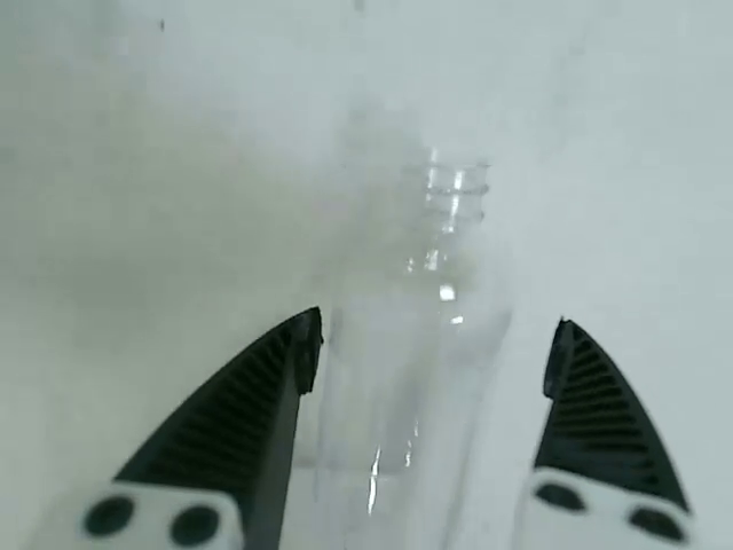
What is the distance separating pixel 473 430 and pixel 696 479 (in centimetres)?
9.8

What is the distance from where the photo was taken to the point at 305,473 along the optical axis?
16.2 centimetres

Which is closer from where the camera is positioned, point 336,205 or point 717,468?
point 336,205

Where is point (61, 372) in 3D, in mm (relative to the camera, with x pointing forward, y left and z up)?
(146, 89, -27)

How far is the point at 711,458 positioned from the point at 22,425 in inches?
9.23

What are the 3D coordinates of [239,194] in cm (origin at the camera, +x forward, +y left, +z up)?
(13.4, 3.5, 2.1)

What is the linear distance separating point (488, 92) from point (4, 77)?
4.55 inches

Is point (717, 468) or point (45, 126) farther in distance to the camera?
point (717, 468)

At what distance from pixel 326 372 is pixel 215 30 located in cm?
9.3

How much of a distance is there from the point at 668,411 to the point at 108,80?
0.652ft

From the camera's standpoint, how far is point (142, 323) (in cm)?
14.3

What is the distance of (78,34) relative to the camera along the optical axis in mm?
117

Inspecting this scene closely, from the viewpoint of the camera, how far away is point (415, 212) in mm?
142

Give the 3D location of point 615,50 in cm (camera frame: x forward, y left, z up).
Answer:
(13.3, -6.2, 5.8)

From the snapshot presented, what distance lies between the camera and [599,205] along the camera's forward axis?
14.8 centimetres

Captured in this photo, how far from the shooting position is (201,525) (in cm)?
6.8

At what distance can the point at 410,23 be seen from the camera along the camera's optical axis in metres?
0.125

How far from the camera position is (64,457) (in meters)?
0.157

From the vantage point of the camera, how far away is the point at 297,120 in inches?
5.09

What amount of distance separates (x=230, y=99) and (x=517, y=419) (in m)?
0.131

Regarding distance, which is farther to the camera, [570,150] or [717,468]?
[717,468]
